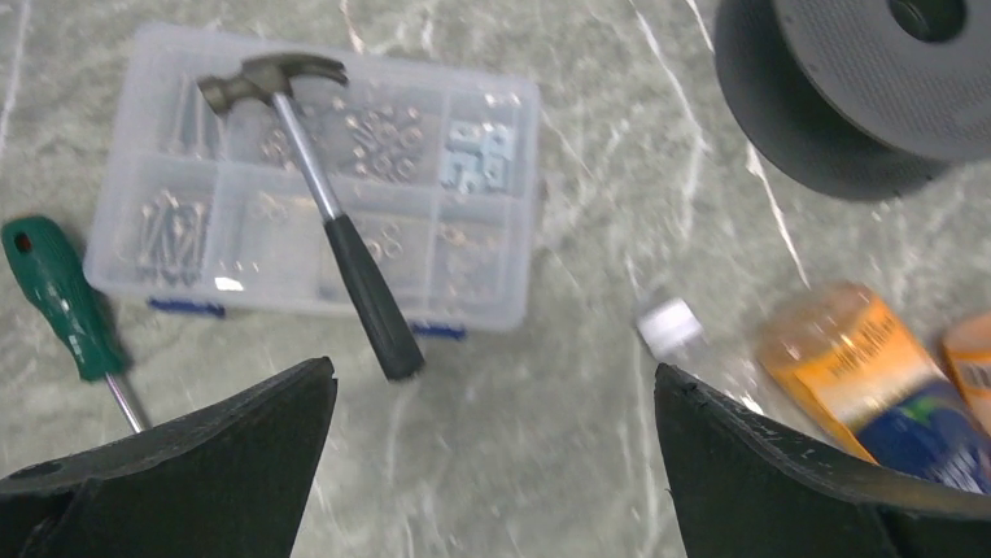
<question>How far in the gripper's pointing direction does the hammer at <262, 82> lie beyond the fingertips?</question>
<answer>About 0.163m.</answer>
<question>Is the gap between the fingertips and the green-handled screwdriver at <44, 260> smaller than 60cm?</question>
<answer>Yes.</answer>
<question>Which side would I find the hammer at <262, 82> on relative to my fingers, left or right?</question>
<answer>Left.</answer>
